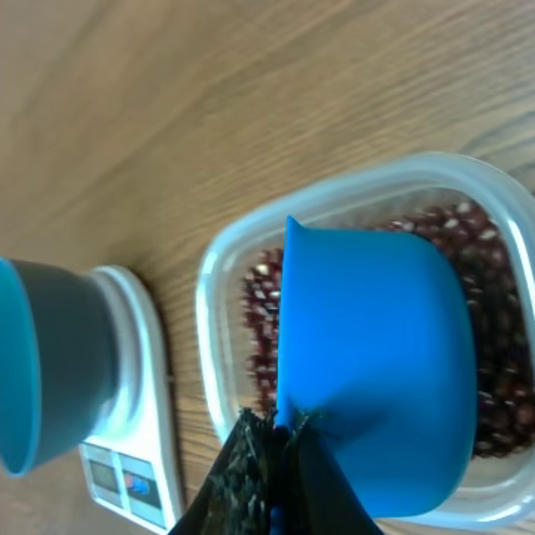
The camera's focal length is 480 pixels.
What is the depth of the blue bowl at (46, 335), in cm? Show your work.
True span ≈ 14.0 cm
Opposite edges: (46, 265), (46, 459)
Apparent span = 459 - 265 = 194 px
Depth = focal length · true span / apparent span = 480 · 14.0 / 194 = 34.6 cm
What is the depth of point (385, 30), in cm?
24.1
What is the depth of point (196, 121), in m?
0.359
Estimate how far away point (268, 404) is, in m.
0.226
